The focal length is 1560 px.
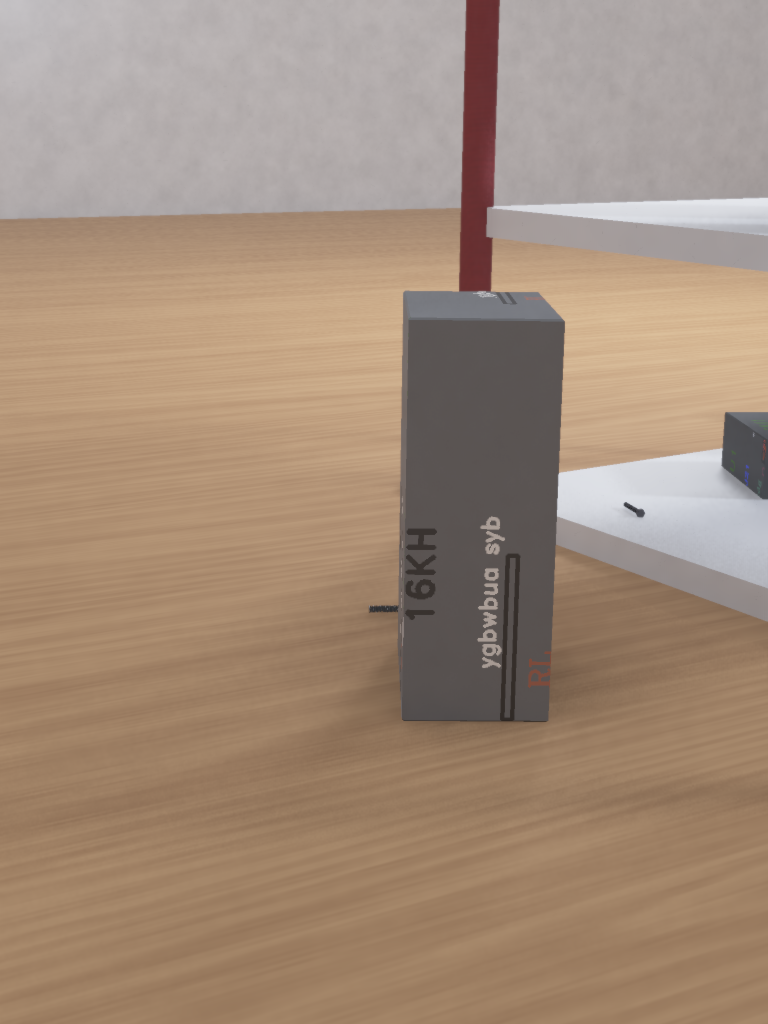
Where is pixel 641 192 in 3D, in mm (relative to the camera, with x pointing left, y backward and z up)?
(-694, -4193, 861)

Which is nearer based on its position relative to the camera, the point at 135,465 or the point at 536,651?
the point at 536,651

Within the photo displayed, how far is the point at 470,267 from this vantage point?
933mm

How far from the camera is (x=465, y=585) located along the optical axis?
24.89 inches

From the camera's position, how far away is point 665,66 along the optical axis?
4138 mm

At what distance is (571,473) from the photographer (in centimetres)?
101.4

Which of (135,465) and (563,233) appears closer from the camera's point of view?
(563,233)

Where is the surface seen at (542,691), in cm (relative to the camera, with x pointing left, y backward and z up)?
(-6.6, -64.4, -7.4)

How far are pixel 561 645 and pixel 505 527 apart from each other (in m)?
0.133

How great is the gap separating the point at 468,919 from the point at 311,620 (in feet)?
0.978

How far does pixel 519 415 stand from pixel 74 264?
1.934 metres

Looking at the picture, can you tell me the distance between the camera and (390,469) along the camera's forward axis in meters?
1.094

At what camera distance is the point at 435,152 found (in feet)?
12.622

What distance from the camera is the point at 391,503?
100.1 cm

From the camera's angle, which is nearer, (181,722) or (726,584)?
(181,722)

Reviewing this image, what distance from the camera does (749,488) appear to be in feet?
3.207

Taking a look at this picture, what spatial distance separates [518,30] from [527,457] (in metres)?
3.486
